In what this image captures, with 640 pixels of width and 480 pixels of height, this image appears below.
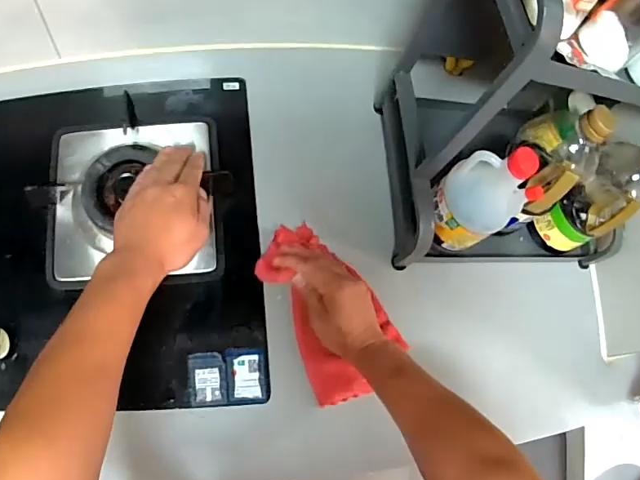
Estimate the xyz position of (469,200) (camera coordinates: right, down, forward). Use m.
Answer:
(0.163, -0.043, 0.527)

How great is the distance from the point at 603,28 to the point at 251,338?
499 millimetres

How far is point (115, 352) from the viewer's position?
35.2cm

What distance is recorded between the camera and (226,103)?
0.666 meters

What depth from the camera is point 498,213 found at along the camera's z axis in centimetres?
53.2

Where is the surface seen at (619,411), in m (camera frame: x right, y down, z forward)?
(0.483, 0.253, 0.654)

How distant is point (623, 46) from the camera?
37.4cm

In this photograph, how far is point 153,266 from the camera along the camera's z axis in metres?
0.421

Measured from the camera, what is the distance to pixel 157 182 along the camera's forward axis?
1.602 feet

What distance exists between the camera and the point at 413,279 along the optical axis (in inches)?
25.46

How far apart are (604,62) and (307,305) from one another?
1.341ft

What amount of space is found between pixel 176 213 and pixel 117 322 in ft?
0.445

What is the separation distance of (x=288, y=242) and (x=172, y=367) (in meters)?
0.200

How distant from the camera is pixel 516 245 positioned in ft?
2.267

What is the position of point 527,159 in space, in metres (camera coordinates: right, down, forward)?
(0.207, -0.080, 0.463)

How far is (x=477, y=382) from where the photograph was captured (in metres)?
0.631
